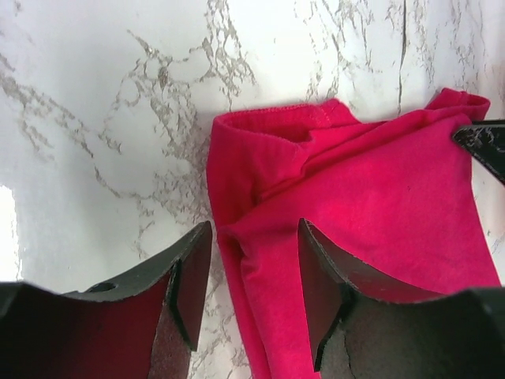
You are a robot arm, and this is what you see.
whats the distance gripper tips -> the fabric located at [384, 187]
Round it. Answer in a sentence. Answer: I'd put it at 10 cm.
